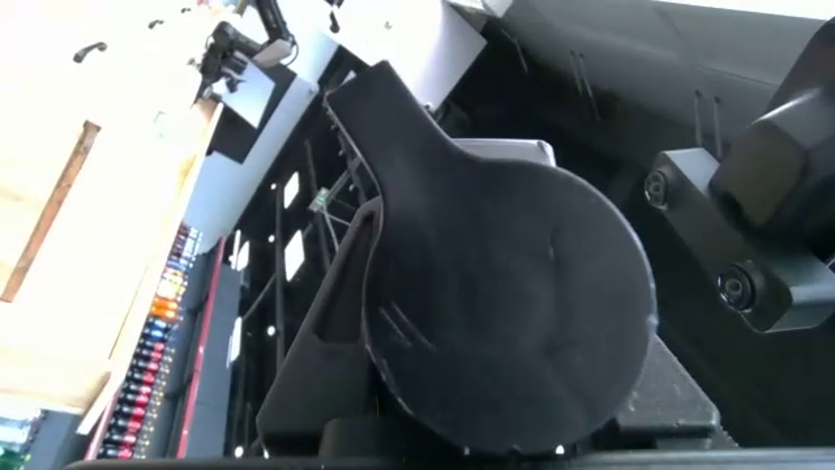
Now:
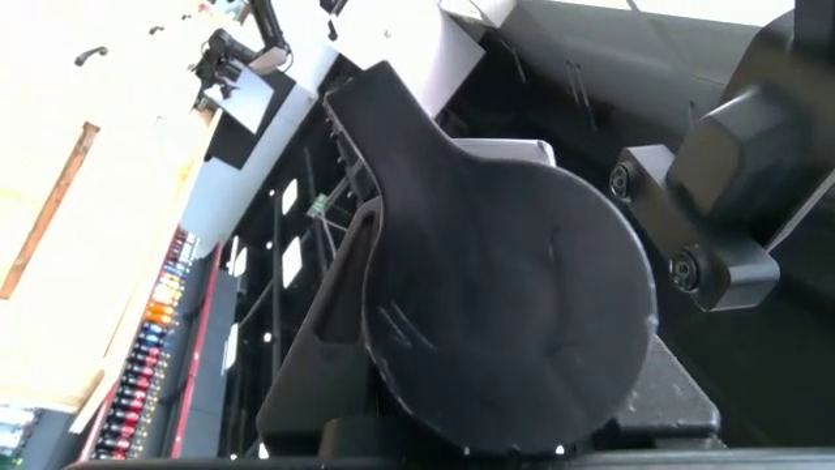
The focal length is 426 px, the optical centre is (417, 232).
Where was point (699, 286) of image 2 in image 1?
[753, 306]
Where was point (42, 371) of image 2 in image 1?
[47, 373]
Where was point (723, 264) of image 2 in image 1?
[783, 283]
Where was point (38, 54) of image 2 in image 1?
[35, 51]
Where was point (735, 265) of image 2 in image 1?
[797, 285]
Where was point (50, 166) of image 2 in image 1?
[50, 167]
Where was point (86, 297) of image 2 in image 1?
[90, 297]
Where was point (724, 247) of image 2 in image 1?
[783, 264]
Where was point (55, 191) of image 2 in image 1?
[56, 192]
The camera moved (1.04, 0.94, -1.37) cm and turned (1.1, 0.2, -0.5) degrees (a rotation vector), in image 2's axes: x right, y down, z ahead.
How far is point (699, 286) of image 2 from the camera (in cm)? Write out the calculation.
Match in image 1: (753, 306)
Lens distortion: small
Without the rotation = (753, 306) rotated by (-1.1, -0.2, 0.5) degrees = (751, 317)
Parallax in x = 751 - 699 = 52 px
Pixels from centre = 751 - 417 = 334 px
Depth = (focal length × move right - pixels from centre × move ahead) / parallax = (426 × 1.04 - 334 × (-1.37)) / 52 = (443.04 - (-457.58)) / 52 = 900.62 / 52 = 17.3 cm
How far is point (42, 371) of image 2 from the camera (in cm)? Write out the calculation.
Match in image 1: (47, 373)
Lens distortion: small
Without the rotation = (47, 373) rotated by (-1.1, -0.2, 0.5) degrees = (41, 379)
Parallax in y = 379 - 371 = 8 px, too small to triangulate
Depth ≈ 70.8 cm
